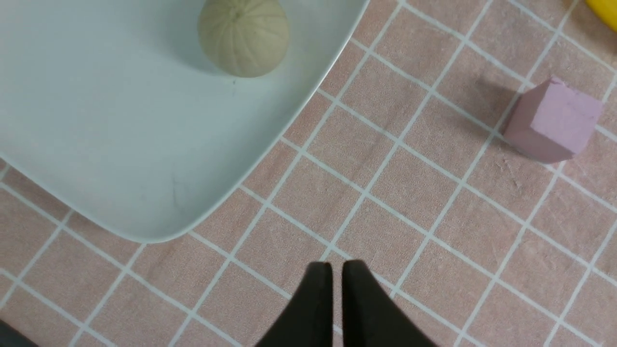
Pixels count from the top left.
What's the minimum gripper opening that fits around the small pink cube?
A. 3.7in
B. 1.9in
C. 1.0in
B. 1.9in
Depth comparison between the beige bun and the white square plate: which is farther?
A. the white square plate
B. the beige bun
A. the white square plate
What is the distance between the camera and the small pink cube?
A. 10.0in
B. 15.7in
A. 10.0in
